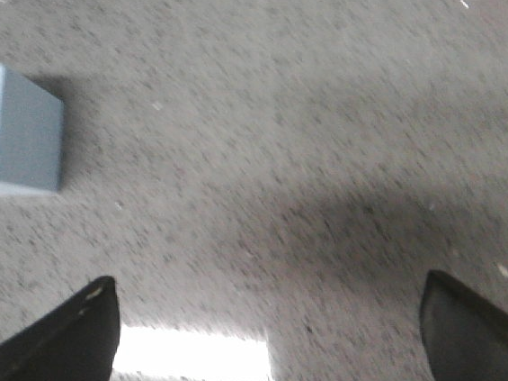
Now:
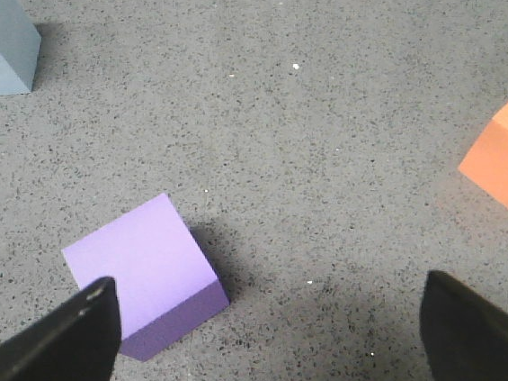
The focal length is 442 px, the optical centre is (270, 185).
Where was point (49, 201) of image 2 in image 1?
hidden
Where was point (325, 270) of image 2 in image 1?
out of view
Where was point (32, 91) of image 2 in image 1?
[59, 192]
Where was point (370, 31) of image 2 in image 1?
out of view
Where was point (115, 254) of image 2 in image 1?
out of view
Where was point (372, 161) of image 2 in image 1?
hidden
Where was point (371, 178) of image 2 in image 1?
hidden
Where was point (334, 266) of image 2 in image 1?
out of view
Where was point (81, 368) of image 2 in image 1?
on the gripper
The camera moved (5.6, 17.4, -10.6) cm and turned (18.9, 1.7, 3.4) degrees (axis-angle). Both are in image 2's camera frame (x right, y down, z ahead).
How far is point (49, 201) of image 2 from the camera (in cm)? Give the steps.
Match in image 1: hidden, so can't triangulate
Depth ≈ 31.2 cm
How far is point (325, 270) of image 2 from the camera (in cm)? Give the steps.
Match in image 1: out of view, so can't triangulate
Depth ≈ 28.7 cm
